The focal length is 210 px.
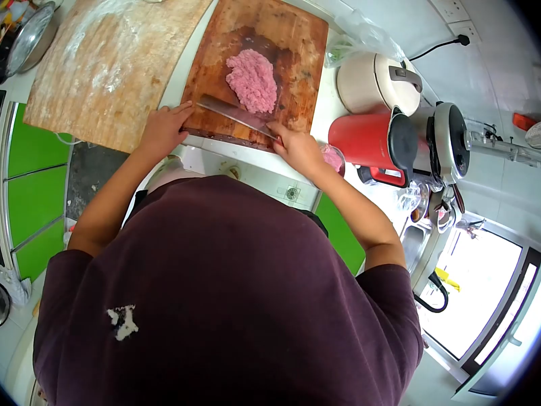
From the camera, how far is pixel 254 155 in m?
0.523

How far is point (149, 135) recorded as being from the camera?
0.316 metres

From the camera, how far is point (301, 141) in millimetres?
389

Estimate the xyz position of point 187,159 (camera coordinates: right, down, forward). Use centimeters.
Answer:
(-49.6, -25.8, 114.9)

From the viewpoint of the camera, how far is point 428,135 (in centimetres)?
45.4

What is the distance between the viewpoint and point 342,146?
0.574 m

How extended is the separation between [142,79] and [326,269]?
521 mm

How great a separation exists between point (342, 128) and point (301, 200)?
0.893 m

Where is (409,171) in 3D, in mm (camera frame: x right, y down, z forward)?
(336, -70, 413)

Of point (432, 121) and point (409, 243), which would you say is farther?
point (409, 243)

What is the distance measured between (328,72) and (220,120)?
362 millimetres

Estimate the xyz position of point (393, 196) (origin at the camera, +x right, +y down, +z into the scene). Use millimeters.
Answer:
(484, -20, 709)

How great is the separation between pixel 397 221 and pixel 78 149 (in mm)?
1696

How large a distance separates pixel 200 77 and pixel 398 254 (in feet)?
1.786

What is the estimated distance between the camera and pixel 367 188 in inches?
26.05

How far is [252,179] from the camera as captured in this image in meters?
1.261

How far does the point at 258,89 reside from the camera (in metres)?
0.431

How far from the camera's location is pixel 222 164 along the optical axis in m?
1.206

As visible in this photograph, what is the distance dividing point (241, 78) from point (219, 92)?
62mm
